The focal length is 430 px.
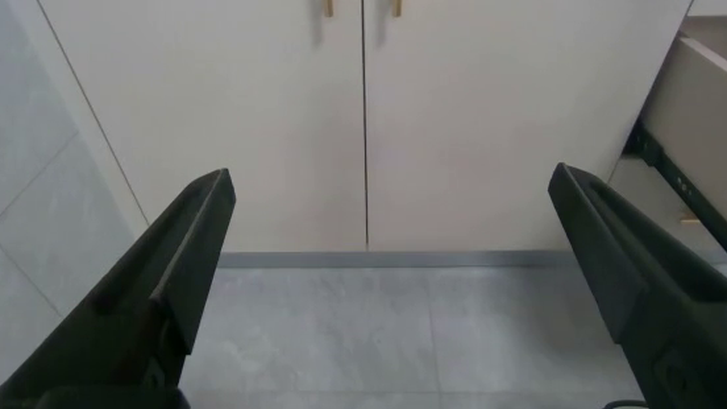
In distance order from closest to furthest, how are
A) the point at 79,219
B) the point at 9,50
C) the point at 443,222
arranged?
the point at 9,50
the point at 79,219
the point at 443,222

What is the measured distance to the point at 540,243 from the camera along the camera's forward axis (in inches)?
33.55

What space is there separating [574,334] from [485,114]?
51.0 cm

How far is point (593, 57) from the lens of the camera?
0.57 metres

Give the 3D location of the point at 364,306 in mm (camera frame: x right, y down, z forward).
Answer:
(0, 214, 908)

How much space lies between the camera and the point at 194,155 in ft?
2.21

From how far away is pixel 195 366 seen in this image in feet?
2.69

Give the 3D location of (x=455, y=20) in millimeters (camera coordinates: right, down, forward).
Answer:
(113, -229, 531)

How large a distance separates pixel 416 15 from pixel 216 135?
1.109ft

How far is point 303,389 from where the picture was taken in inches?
31.12

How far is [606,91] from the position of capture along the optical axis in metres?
0.61

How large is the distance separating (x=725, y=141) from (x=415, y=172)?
0.40 m

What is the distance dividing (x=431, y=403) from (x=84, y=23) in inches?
30.80

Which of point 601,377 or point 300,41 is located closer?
point 300,41

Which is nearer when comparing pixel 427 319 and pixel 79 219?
pixel 79 219

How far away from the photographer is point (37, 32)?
1.724ft

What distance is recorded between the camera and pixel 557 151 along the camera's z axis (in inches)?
26.87

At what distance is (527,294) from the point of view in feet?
3.00

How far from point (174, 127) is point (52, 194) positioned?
7.26 inches

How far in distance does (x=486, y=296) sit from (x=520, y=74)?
1.634 ft

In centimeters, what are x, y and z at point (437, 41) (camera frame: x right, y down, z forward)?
(9.5, -21.0, 55.0)

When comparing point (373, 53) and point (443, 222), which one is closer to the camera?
point (373, 53)

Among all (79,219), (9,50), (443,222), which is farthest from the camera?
(443,222)
